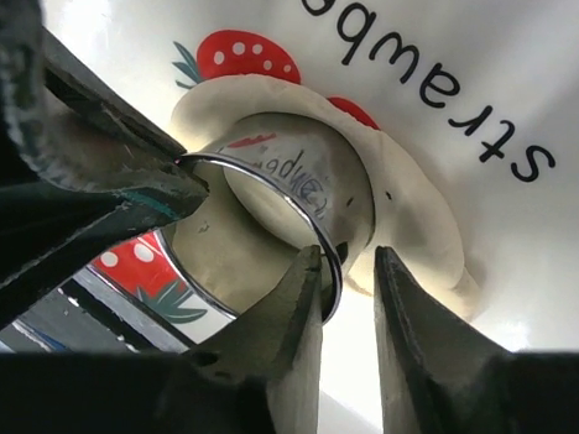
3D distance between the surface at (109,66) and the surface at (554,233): 6 inches
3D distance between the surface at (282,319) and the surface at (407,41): 3 inches
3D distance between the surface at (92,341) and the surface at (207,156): 9 inches
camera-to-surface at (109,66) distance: 7 inches
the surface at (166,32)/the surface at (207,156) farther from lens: the surface at (166,32)
